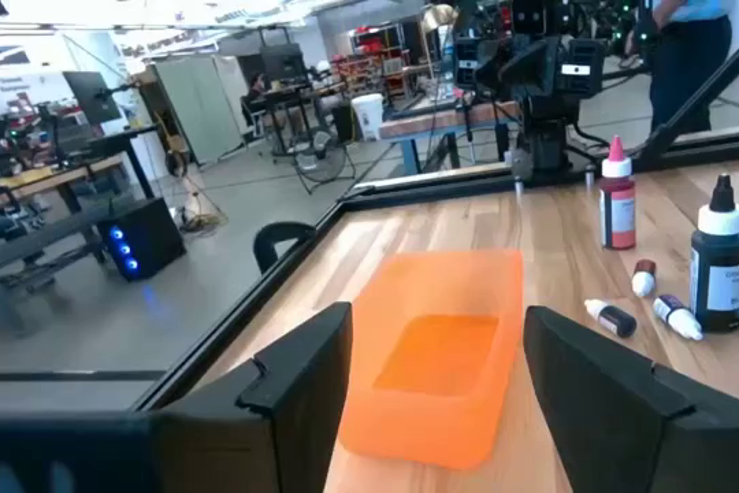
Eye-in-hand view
To extend this photo's scene beyond the gripper, continuing away from the red bottle at <617, 185>, should I add canvas on the right or left edge?
Answer: left
Scanning the camera image from right to left, does the red bottle at <617, 185> show up earlier than the gripper?
Answer: yes
